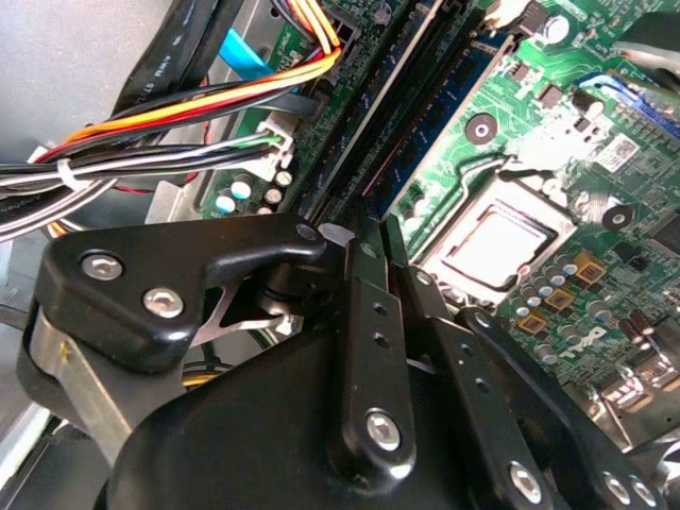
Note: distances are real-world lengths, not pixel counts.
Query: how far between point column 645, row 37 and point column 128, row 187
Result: Best guess: 7.7 in.
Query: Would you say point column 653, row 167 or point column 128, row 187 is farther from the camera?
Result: That would be point column 128, row 187.
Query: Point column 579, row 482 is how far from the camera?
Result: It's 3.2 in away.
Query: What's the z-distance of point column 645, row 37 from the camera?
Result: 4.3 in, roughly.
